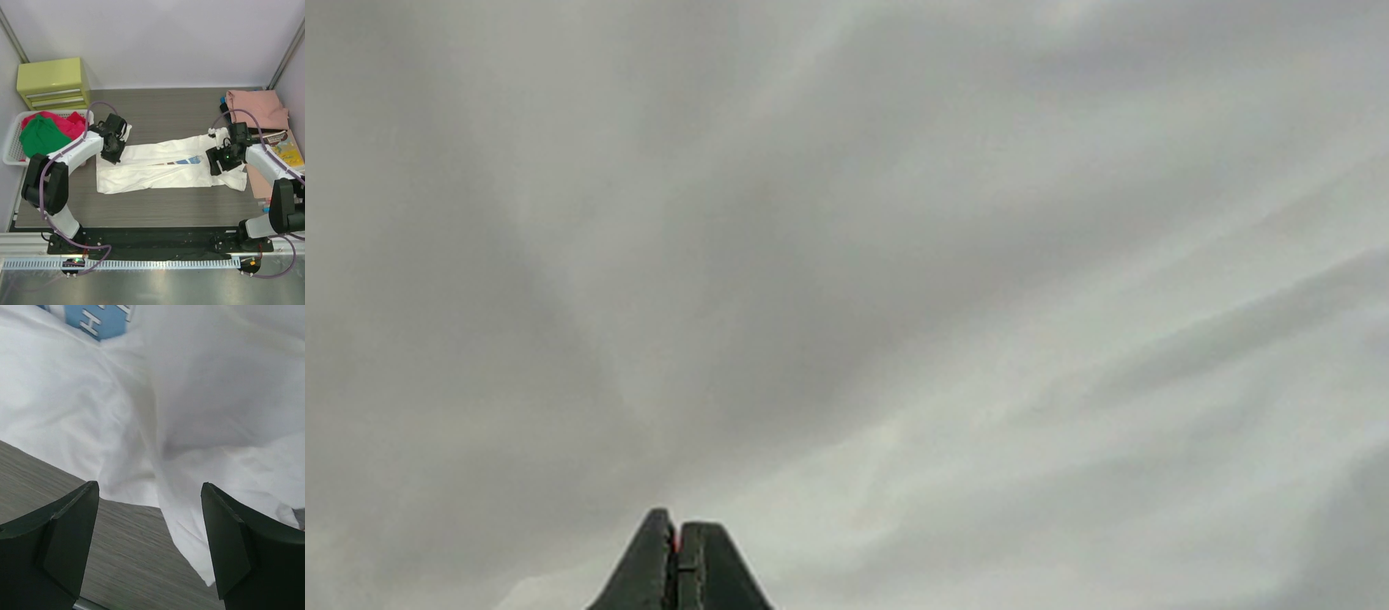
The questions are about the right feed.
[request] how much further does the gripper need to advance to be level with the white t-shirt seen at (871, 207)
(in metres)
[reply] 0.050
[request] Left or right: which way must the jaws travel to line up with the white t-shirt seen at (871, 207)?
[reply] right
